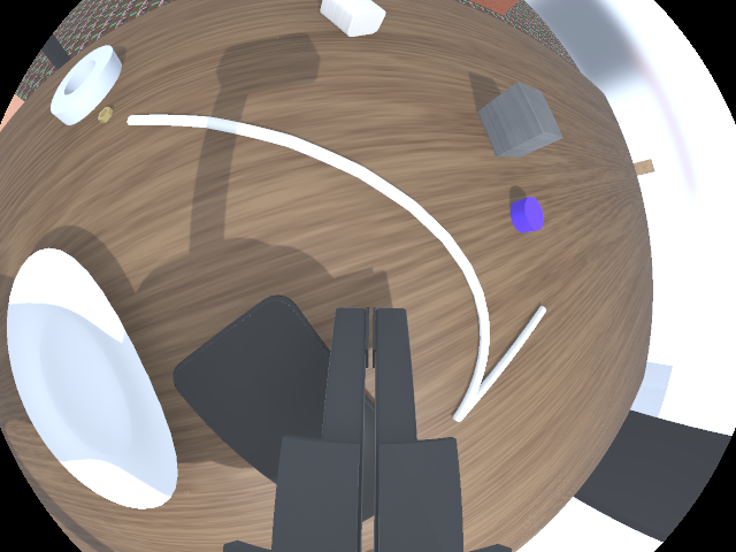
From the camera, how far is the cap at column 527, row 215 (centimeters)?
It's about 14.0 cm away.
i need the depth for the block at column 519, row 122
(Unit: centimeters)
It's about 12.0 cm away.
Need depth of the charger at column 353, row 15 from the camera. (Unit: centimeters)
9.6 cm from the camera.
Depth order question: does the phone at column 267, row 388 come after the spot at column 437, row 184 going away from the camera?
No
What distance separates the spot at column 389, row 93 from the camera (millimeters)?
Maybe 126 mm.
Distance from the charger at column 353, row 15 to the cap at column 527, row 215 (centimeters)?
roughly 17.9 cm
